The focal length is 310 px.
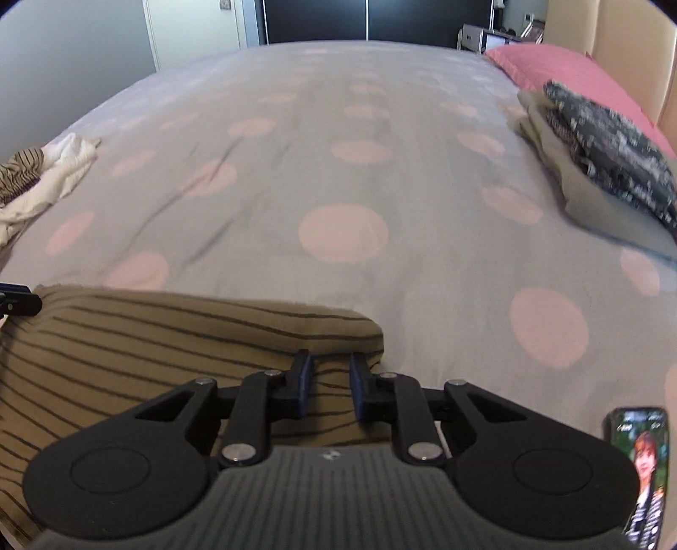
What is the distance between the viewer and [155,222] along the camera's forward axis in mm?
282

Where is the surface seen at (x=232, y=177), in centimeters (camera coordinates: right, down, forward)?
(-11.2, -12.0, 32.8)

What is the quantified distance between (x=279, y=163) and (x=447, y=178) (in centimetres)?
19.1

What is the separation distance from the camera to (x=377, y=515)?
41 mm

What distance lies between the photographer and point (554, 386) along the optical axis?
6.47 inches

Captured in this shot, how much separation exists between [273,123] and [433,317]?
0.38 m

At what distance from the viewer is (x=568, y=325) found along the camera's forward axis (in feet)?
0.63

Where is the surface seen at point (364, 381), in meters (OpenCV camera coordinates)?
(0.010, 0.032, 0.103)

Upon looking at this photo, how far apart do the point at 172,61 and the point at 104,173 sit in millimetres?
2482

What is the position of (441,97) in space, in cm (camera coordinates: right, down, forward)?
(21.6, -37.6, 52.9)

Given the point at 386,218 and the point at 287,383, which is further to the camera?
the point at 386,218

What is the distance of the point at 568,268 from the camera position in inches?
9.00

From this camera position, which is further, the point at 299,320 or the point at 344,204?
the point at 344,204

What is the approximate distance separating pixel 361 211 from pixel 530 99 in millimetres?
375

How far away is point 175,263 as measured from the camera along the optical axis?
24.3 cm

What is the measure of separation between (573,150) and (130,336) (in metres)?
0.46

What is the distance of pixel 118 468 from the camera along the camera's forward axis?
0.04m

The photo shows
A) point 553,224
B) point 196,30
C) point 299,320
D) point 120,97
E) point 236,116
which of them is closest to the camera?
point 299,320

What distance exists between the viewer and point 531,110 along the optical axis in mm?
358

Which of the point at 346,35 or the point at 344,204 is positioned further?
the point at 346,35

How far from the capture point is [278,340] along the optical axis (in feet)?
0.50

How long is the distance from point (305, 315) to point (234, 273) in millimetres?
106

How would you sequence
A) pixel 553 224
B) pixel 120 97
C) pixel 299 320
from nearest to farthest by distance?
pixel 299 320, pixel 553 224, pixel 120 97
